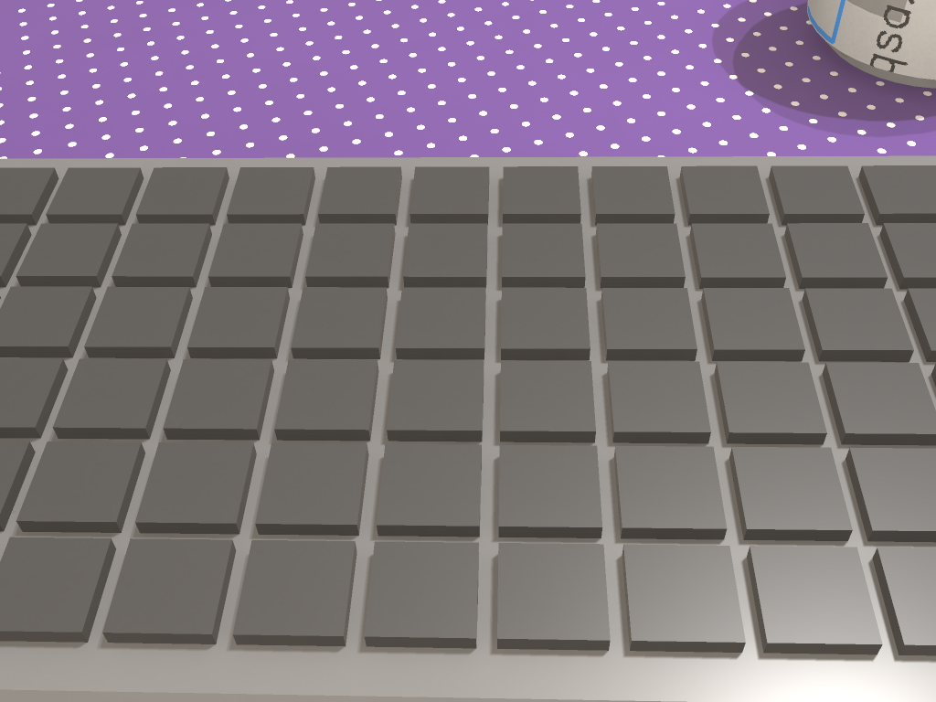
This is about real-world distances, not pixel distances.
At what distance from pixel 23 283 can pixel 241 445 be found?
0.066 meters

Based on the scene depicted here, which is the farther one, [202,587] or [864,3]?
[864,3]

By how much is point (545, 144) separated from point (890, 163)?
3.14 inches

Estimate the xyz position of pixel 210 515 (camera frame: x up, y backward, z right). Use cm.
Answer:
(-2.6, -16.5, -4.0)

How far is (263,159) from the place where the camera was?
0.770ft

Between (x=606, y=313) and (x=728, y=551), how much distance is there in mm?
53

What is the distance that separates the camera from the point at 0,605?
0.509ft

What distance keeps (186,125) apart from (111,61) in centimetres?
4.2

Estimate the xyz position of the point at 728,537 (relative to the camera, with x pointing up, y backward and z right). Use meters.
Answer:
(-0.029, -0.163, 0.041)

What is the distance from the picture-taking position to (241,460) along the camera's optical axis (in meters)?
0.173

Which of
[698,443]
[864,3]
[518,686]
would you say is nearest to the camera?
[518,686]

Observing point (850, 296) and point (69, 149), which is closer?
point (850, 296)

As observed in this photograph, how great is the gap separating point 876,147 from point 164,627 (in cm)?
19.8

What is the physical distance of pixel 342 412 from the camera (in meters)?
0.179

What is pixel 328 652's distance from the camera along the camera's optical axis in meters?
0.152

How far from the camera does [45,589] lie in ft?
0.514

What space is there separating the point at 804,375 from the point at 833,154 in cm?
9.3

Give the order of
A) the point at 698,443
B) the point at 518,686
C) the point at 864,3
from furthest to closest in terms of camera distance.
1. the point at 864,3
2. the point at 698,443
3. the point at 518,686

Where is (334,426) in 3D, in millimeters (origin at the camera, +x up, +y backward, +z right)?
(-13, -177, -23)

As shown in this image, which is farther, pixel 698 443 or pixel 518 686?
pixel 698 443

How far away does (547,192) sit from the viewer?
0.219 metres

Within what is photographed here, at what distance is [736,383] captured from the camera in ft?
0.595

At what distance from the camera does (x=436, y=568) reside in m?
0.158
